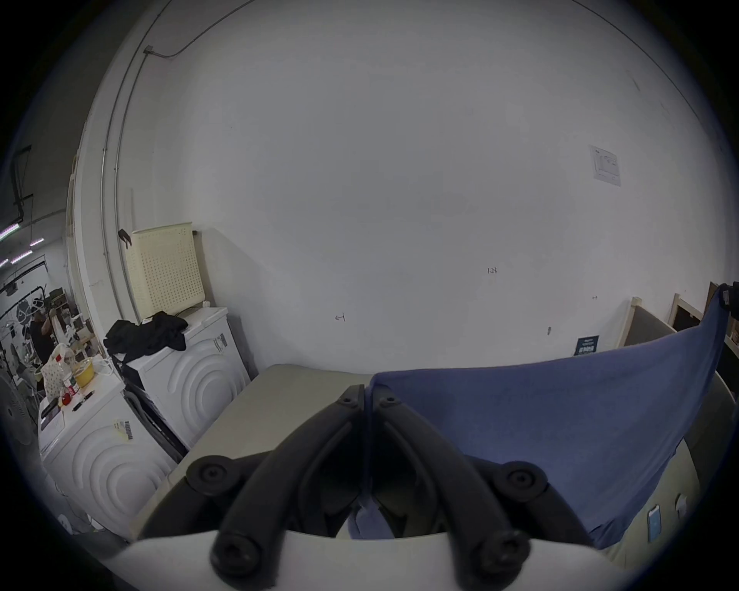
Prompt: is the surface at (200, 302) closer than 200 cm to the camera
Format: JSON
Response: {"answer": true}

